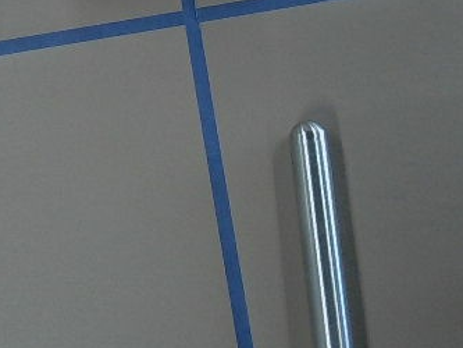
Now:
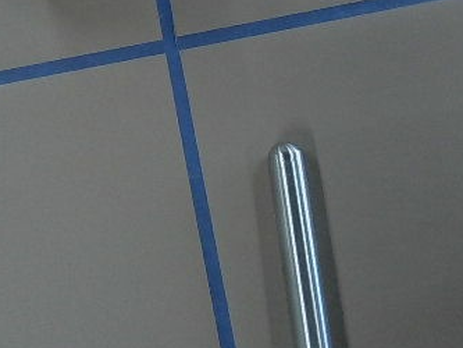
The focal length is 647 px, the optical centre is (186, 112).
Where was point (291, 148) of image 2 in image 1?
[314, 126]
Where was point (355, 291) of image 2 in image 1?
[375, 276]
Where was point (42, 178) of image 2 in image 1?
[54, 152]
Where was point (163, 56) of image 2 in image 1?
[183, 28]
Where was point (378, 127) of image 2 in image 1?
[405, 108]
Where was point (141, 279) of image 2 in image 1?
[154, 258]
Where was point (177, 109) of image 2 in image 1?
[196, 83]
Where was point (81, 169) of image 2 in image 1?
[94, 143]
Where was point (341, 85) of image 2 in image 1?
[367, 63]
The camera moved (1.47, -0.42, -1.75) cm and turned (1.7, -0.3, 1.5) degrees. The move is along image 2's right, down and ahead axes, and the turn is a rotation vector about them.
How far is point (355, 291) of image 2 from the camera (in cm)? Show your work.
Match in image 1: (375, 276)
Lens distortion: small
Without the rotation = (375, 276) rotated by (-1.7, 0.3, -1.5) degrees = (385, 292)
Shift in x = 385 - 355 = 30 px
Pixels from centre = 385 - 186 = 199 px
Depth = (focal length · move right - pixels from centre · move ahead) / shift = (647 · 1.47 - 199 · (-1.75)) / 30 = (951.09 - (-348.25)) / 30 = 1299.34 / 30 = 43.3 cm
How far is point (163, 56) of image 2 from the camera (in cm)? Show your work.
Match in image 1: (183, 28)
Lens distortion: small
Without the rotation = (183, 28) rotated by (-1.7, 0.3, -1.5) degrees = (184, 48)
Shift in x = 184 - 163 = 21 px
Pixels from centre = 184 - 186 = -2 px
Depth = (focal length · move right - pixels from centre · move ahead) / shift = (647 · 1.47 - (-2) · (-1.75)) / 21 = (951.09 - 3.5) / 21 = 947.59 / 21 = 45.1 cm
